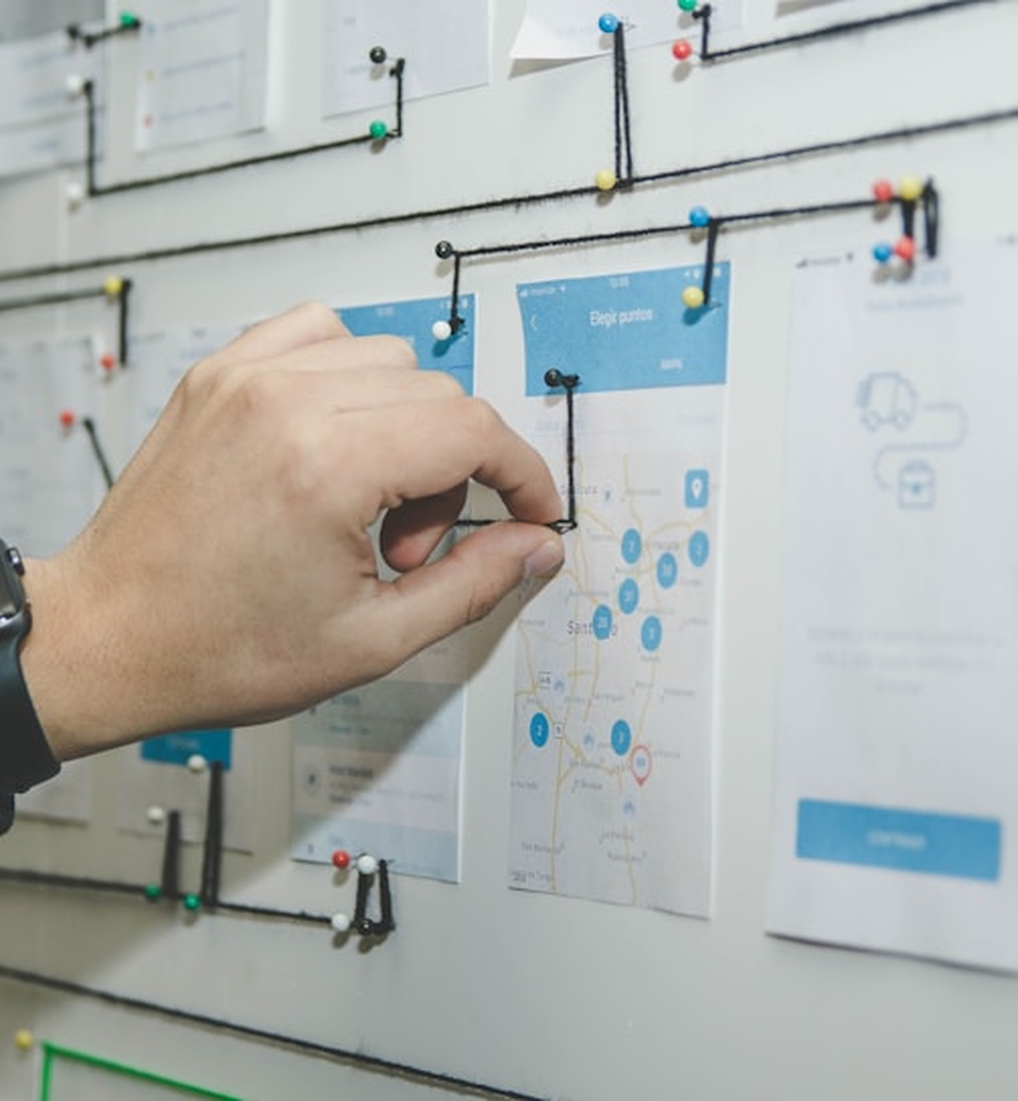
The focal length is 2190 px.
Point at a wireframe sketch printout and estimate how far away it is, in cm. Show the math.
Location: (626, 591)
Opposite edges: (608, 901), (638, 276)
Size in the image = sqrt((638 - 608)**2 + (901 - 276)**2) = 626 px
Physical size ~ 19.0 cm
Depth = focal length * physical size / size in the image = 2190 * 19.0 / 626 = 66.5 cm
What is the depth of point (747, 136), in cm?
64.7
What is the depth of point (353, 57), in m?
0.74
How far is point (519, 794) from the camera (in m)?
0.69
